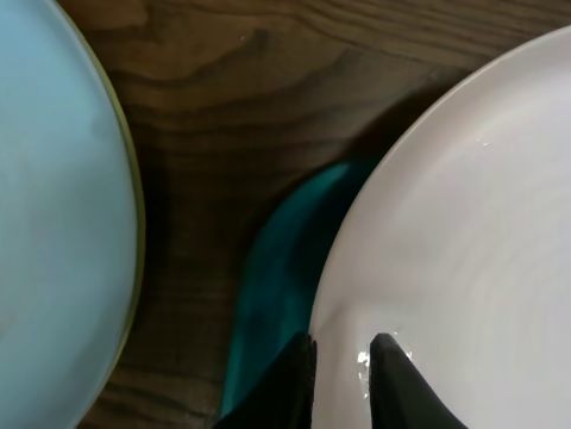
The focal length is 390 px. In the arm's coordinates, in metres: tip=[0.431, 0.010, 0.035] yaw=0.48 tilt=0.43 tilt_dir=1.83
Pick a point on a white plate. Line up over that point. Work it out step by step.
White plate: pixel (540, 196)
Where the gripper would land: (333, 328)
Gap right in the picture ~ 0.063 m
Gap up in the picture ~ 0.039 m
Picture right, in the arm's axes = (cos(yaw), sin(yaw)) = (cos(0.48), sin(0.48)) = (0.887, 0.462)
Picture up, in the arm's axes = (-sin(yaw), cos(yaw)) = (-0.462, 0.887)
Move = gap right * picture right + gap up * picture up = 0.063 * (0.887, 0.462) + 0.039 * (-0.462, 0.887) = (0.038, 0.064) m
Target = tip + move = (0.431, 0.010) + (0.038, 0.064) = (0.469, 0.074) m
Length of the move = sqrt(0.038**2 + 0.064**2) = 0.074 m
Lined up to begin with (within 0.02 m)? 0.074 >= 0.02, so no
